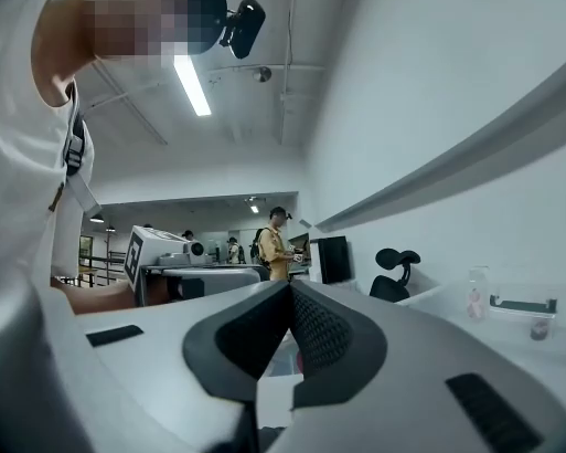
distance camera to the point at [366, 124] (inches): 36.7
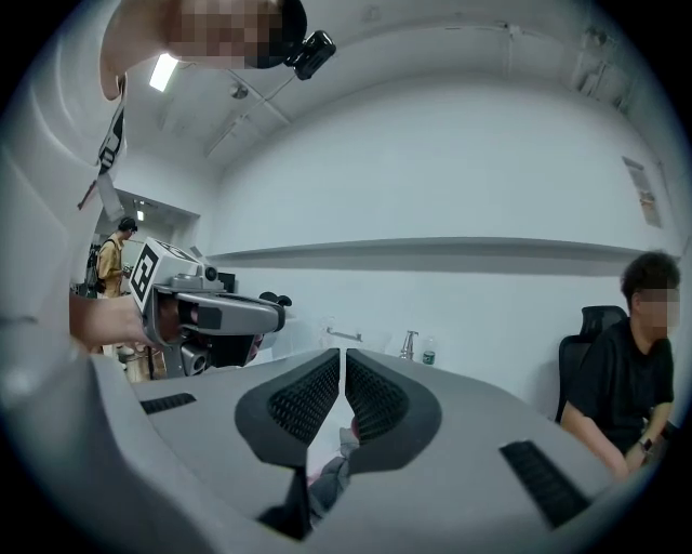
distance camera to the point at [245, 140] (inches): 68.0
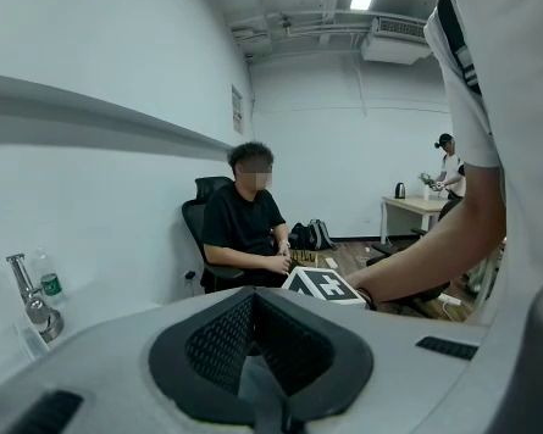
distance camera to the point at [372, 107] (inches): 87.9
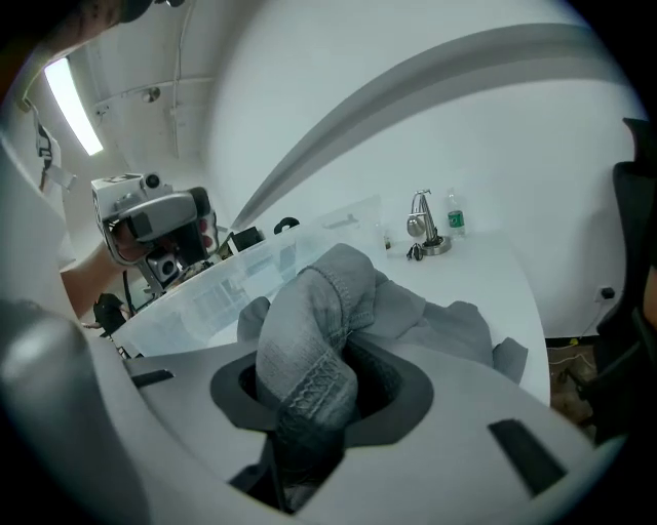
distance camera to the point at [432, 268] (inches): 19.3
